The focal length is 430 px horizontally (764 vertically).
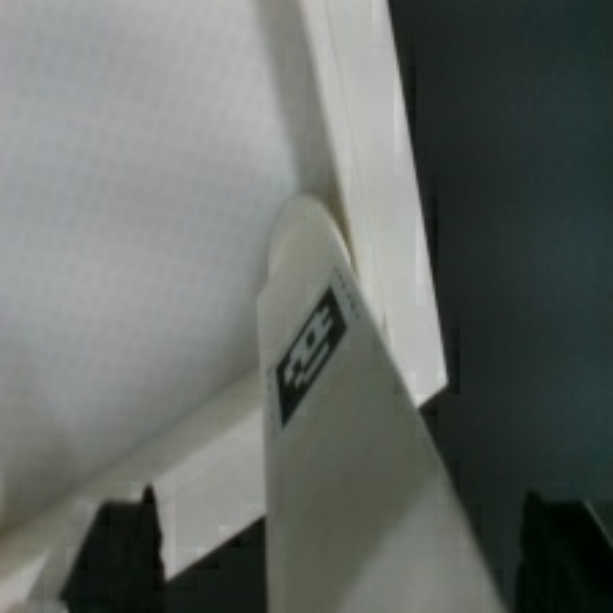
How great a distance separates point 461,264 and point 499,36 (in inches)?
2.27

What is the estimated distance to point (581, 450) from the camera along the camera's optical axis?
23.2 cm

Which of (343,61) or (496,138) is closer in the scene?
(343,61)

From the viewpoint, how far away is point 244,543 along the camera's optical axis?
218mm

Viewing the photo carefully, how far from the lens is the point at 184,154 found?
0.584 feet

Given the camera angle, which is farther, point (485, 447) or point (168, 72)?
point (485, 447)

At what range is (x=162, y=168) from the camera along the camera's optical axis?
178mm

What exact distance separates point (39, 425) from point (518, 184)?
8.83 inches

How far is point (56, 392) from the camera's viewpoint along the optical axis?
0.190m

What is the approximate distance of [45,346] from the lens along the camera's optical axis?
0.186 meters

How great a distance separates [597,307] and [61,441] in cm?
25.9

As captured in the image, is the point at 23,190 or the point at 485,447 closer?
the point at 23,190

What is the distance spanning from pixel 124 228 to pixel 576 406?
0.226 meters

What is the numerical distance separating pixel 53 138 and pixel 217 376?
85 millimetres

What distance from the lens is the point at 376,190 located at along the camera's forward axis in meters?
0.164

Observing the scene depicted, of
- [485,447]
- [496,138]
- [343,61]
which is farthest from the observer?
[485,447]

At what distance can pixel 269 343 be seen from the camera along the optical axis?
13.4 cm

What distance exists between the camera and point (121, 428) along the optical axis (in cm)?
19.7

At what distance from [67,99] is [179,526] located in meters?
0.106

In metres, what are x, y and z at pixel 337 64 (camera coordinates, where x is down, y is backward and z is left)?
(-0.047, -0.154, -0.010)

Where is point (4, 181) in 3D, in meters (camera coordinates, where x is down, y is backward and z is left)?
(-0.027, -0.172, 0.122)

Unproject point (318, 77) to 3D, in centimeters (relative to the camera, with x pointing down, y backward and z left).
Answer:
(-4.6, -15.9, -0.3)

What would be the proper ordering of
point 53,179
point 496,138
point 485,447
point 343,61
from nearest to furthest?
point 343,61 < point 53,179 < point 496,138 < point 485,447
